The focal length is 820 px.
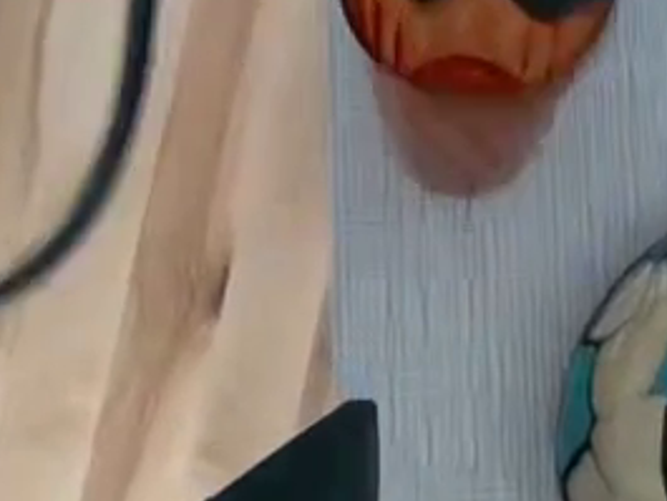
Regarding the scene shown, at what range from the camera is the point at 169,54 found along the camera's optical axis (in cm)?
39.9

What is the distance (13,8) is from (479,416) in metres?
0.286

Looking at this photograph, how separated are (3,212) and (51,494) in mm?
130

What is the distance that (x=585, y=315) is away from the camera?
0.359 metres

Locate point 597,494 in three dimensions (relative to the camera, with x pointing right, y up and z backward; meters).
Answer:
(0.112, -0.104, -0.329)

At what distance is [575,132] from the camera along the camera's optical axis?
1.213 ft

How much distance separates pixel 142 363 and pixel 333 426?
30.3cm

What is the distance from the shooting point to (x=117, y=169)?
0.395 metres

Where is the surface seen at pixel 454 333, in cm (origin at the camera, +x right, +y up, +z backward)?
(5.6, -3.8, -36.6)

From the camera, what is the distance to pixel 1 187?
401mm

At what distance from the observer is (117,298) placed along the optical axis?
0.388 metres

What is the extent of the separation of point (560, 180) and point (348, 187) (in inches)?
3.83

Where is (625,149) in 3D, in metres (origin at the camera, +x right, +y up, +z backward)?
(0.135, 0.047, -0.366)

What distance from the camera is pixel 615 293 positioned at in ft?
1.121

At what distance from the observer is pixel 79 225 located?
0.393 meters

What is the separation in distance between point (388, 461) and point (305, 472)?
29.4 cm

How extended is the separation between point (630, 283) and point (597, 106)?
0.086 m

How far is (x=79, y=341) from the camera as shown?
0.388 m
